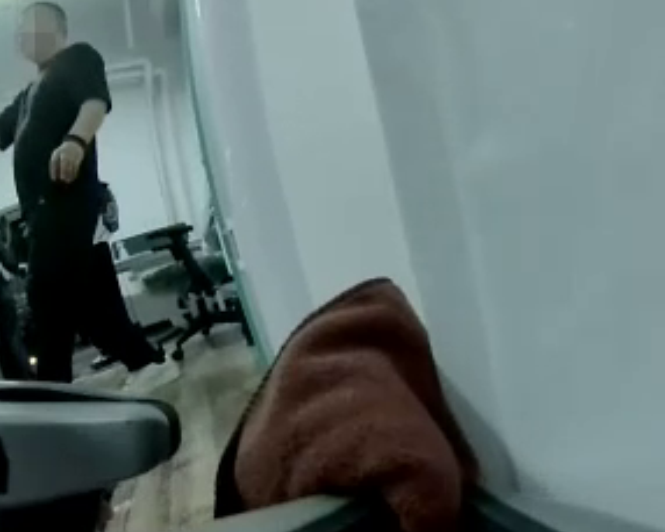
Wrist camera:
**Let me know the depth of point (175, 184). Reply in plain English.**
Depth: 436.0 centimetres.

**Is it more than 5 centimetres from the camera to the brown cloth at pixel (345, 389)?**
Yes

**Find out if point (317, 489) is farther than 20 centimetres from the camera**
No

